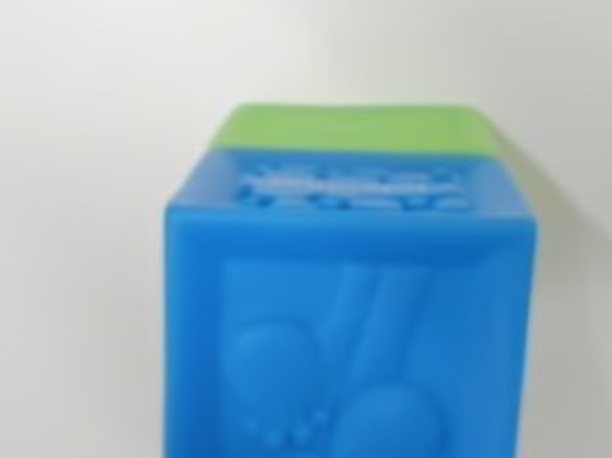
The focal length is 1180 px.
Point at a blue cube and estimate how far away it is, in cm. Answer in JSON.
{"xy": [347, 245], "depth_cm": 16.9}
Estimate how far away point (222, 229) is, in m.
0.17
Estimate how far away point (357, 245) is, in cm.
16.9
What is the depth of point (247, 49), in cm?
26.0
